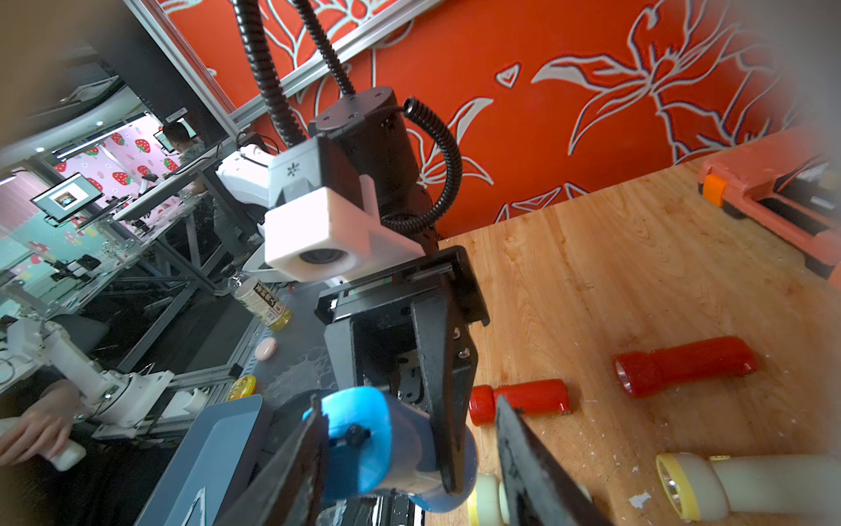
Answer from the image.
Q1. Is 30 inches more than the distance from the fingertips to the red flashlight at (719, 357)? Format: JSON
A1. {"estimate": true}

